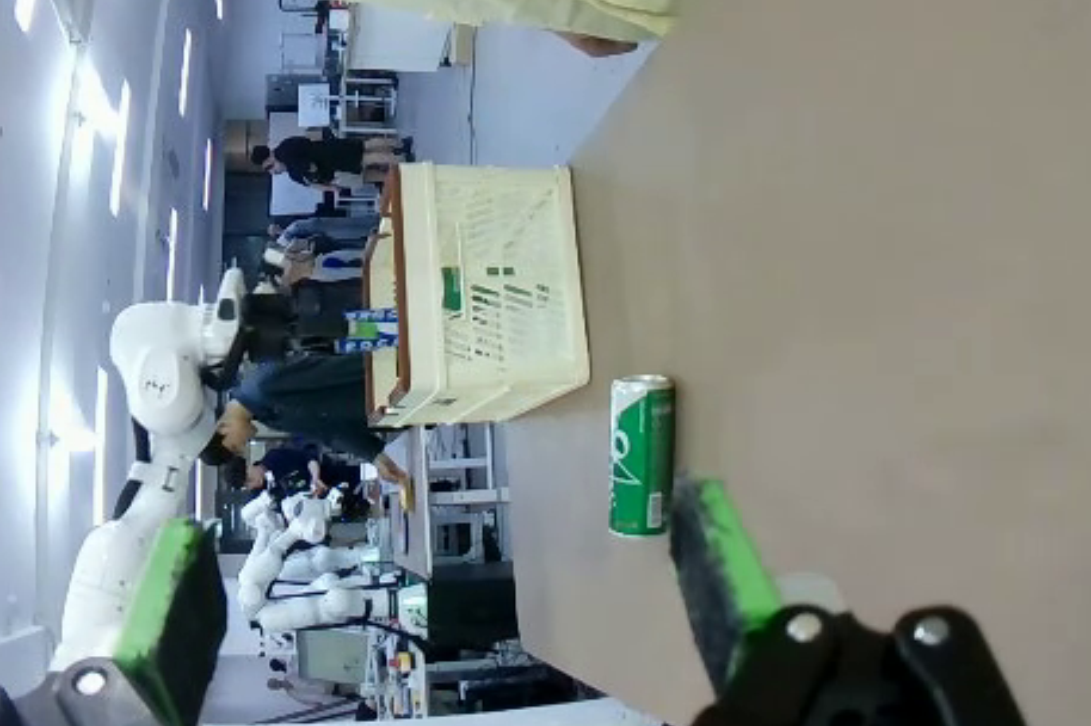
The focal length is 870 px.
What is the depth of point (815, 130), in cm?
46.5
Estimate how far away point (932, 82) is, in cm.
36.0
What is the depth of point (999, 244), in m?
0.320
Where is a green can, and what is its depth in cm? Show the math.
Pixel: (638, 397)
Opposite edges: (640, 536), (643, 376)
Span in pixels = sqrt((643 - 640)**2 + (536 - 376)**2) = 160 px
Actual span ~ 12.5 cm
Depth = focal length * actual span / span in pixels = 870 * 12.5 / 160 = 68.0 cm
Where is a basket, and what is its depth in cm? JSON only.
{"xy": [485, 285], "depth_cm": 82.6}
